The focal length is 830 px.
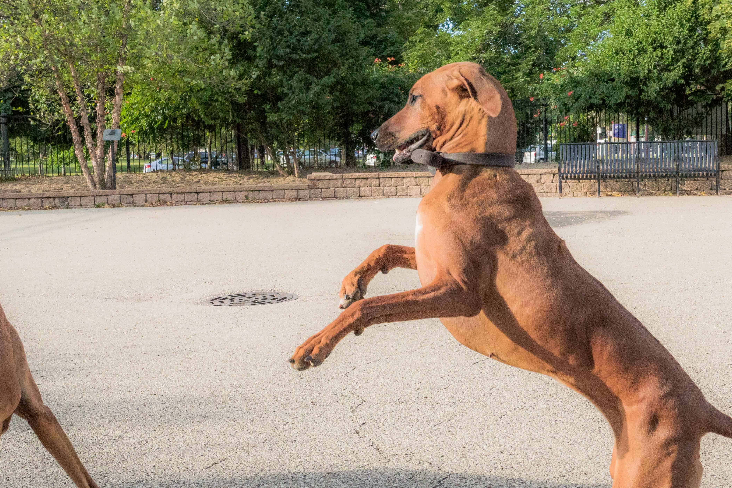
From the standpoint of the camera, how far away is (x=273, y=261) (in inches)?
398

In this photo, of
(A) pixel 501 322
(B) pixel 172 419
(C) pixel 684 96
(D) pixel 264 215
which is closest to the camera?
(A) pixel 501 322

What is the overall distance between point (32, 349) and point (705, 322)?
5.11 meters

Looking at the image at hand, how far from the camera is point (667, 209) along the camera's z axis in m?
15.4

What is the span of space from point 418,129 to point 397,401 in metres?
2.51

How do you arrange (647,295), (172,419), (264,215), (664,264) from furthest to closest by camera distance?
(264,215) > (664,264) > (647,295) > (172,419)

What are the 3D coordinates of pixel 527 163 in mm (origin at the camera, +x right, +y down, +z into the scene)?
(4723, -2339, 24099)

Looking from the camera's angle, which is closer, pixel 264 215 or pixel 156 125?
pixel 264 215

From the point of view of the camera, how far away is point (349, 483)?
12.1ft

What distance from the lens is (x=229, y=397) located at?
16.2ft

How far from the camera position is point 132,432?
4.37 m

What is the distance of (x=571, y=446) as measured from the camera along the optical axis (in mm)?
4047

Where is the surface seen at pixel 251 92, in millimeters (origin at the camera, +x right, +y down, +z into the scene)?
(-3280, -4354, 24060)

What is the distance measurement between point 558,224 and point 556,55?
669 inches

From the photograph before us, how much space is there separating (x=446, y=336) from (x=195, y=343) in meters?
1.91

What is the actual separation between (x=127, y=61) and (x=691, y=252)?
14.6 meters

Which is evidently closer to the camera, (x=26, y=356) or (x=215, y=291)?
(x=26, y=356)

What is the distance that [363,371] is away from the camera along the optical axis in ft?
18.1

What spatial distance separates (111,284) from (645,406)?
7394 mm

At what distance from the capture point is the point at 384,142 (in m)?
2.65

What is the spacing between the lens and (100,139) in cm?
2078

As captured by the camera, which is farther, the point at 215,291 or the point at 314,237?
the point at 314,237

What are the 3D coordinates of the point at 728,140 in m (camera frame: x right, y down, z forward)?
(10.97, -3.14, 24.80)
